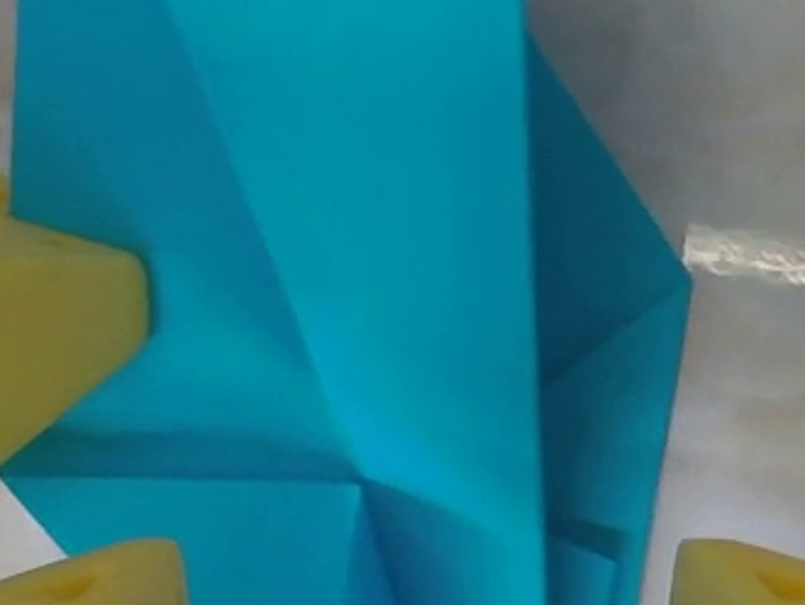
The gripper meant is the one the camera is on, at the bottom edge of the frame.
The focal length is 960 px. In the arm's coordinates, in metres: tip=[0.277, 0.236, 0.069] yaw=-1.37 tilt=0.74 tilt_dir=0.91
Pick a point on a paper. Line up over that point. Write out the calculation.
Paper: pixel (389, 413)
Where the gripper would land: (615, 494)
Gap right in the picture ≈ -0.020 m
Gap up in the picture ≈ 0.013 m
Picture right, in the arm's axes = (cos(yaw), sin(yaw)) = (cos(-1.37), sin(-1.37)) = (0.199, -0.980)
Picture up, in the arm's axes = (-sin(yaw), cos(yaw)) = (0.980, 0.199)
Move = gap right × picture right + gap up × picture up = -0.020 × (0.199, -0.980) + 0.013 × (0.980, 0.199) = (0.009, 0.022) m
Goal = tip + move = (0.277, 0.236) + (0.009, 0.022) = (0.286, 0.258) m
Length of the move = √(0.009² + 0.022²) = 0.024 m
Lined up already (within 0.02 m)? 0.024 ≥ 0.02, so no
